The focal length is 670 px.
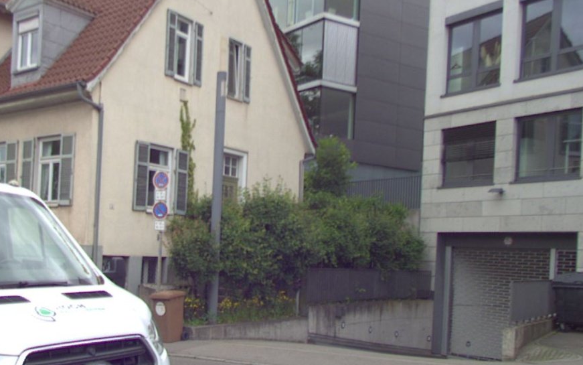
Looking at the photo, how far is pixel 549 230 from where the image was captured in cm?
2155

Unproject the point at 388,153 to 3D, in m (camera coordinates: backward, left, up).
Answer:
(-36.71, -4.88, 1.39)

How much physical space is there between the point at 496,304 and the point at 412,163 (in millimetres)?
13464

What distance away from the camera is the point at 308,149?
25351 mm

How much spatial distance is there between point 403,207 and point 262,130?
568 cm

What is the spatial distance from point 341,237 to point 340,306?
6.50 feet

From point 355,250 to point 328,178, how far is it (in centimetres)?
687

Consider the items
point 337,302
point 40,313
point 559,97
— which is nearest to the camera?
point 40,313

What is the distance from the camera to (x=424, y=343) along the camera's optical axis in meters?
23.8

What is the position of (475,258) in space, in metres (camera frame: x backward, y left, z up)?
(-25.44, -6.46, -2.71)

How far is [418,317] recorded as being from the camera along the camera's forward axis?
932 inches

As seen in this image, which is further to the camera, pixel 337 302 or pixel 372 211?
pixel 372 211

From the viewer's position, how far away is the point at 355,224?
20787 mm

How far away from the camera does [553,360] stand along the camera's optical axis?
13473 millimetres

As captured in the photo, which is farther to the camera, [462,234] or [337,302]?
[462,234]

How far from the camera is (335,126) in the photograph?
43.4m

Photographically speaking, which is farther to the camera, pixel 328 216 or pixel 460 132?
pixel 460 132

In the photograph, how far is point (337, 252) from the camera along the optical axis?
2012 centimetres

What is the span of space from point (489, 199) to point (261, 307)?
31.3ft

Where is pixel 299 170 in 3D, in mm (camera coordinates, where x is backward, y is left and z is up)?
(-24940, -229, 404)

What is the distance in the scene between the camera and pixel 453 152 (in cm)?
2577

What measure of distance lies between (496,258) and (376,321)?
6420 mm

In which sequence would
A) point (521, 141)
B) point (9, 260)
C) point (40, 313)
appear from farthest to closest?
point (521, 141)
point (9, 260)
point (40, 313)
